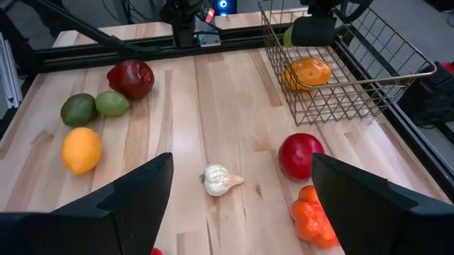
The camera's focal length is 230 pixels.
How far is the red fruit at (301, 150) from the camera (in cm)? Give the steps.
Actual size: about 7.0 cm
Opposite edges: (287, 175), (310, 134)
Size in the image = sqrt((310 - 287)^2 + (175 - 134)^2) = 47 px
Depth = focal length * actual size / size in the image = 230 * 7.0 / 47 = 34.3 cm
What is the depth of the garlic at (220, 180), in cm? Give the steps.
Actual size: about 4.1 cm
Opposite edges: (212, 195), (227, 170)
Size in the image = sqrt((227 - 212)^2 + (195 - 170)^2) = 29 px
Depth = focal length * actual size / size in the image = 230 * 4.1 / 29 = 32.5 cm
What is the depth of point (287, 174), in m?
0.348
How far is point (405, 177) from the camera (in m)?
0.359
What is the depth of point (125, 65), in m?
0.435
